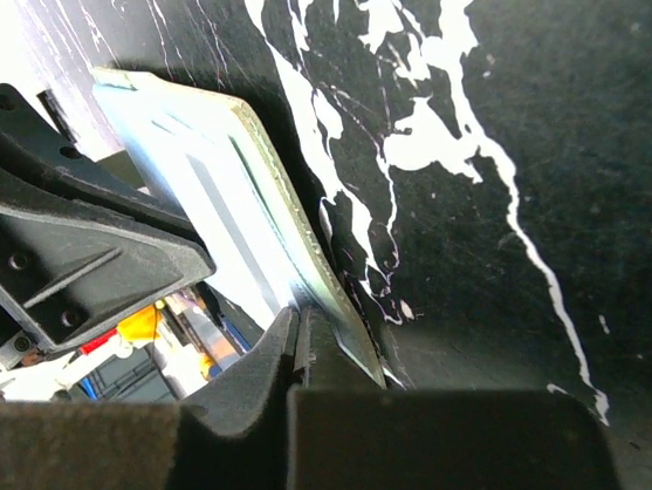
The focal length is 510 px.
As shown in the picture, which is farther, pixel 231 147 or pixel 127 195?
pixel 127 195

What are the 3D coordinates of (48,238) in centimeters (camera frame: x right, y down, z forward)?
(-10.5, -0.2, 19.2)

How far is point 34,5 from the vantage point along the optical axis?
28.8 centimetres

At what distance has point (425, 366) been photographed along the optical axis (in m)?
0.115

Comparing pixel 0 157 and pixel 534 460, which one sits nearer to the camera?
pixel 534 460

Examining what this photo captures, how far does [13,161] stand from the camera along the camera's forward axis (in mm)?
199

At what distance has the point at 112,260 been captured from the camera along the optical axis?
189mm

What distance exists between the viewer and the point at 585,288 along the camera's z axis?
0.061m

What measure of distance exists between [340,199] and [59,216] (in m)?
0.124

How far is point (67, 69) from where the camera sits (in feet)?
1.071

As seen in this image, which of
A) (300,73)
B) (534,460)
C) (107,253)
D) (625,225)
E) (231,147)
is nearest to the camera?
(534,460)

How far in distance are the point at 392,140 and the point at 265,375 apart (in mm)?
46

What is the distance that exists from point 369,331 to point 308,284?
0.066 ft

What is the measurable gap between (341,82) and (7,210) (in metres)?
0.150

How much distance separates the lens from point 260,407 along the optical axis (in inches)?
2.84

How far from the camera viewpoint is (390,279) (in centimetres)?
10.4

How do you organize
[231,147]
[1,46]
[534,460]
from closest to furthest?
[534,460], [231,147], [1,46]

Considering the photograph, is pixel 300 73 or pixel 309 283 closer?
pixel 300 73

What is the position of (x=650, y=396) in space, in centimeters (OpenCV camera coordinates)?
(4.0, 1.9, 6.2)

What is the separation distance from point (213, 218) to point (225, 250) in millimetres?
14

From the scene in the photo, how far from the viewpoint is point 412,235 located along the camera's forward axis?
0.286 feet

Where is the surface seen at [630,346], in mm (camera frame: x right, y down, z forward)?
(36, 12, 60)

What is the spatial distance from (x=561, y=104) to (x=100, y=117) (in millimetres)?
330
